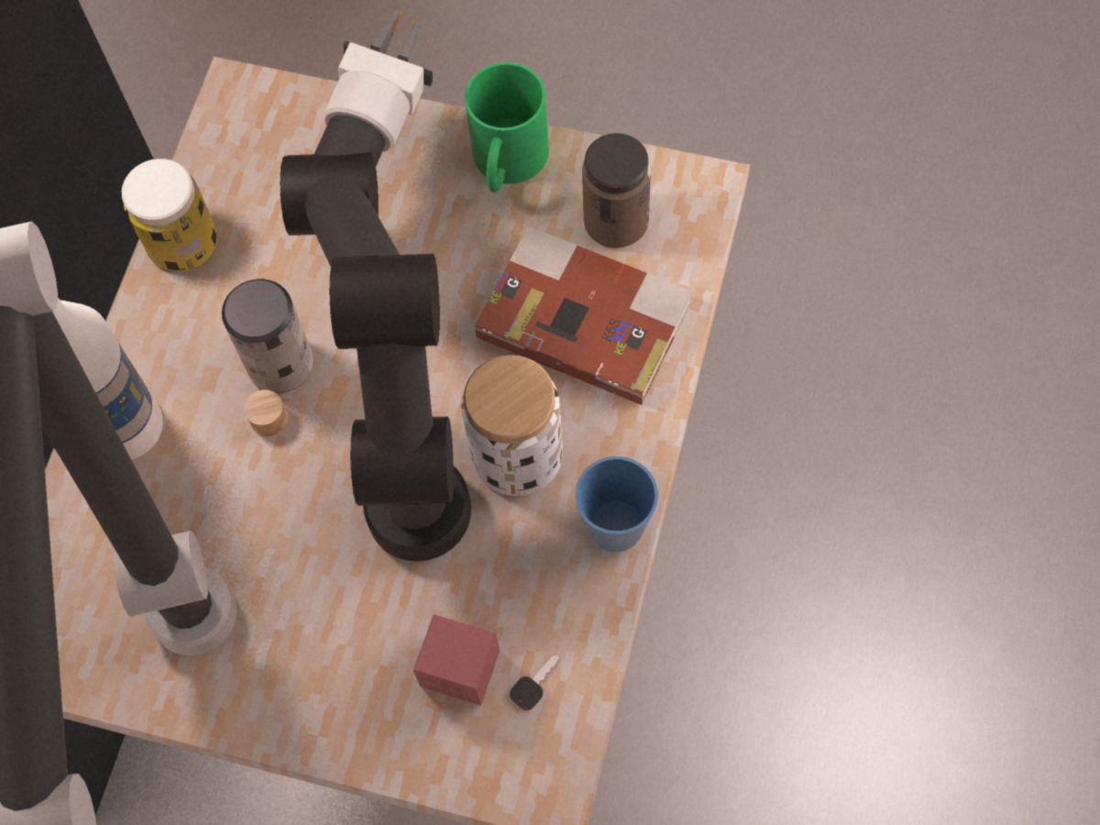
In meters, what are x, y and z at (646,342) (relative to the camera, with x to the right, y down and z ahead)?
(0.094, -0.068, 1.590)

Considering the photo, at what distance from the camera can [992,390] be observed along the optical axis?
8.469 ft

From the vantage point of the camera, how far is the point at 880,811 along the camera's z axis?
7.641ft

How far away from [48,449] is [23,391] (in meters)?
0.904

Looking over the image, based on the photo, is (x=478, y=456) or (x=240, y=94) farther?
(x=240, y=94)

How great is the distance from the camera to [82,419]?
118.6cm

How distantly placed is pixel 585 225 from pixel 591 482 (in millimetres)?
299

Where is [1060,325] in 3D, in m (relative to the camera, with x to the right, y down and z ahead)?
(0.815, -0.138, 2.622)

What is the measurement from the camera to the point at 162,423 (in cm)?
160.0

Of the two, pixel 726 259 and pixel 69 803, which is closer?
pixel 69 803

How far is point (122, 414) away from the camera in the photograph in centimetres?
150.7

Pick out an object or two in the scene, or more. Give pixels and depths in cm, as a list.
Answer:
- block (456, 659): 143.5 cm

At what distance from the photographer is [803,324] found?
8.660 ft

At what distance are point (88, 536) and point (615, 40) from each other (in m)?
1.621

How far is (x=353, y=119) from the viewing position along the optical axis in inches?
60.80

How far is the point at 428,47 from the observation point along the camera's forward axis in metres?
2.880

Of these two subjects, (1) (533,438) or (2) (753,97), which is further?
(2) (753,97)

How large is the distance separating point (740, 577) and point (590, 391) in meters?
0.950
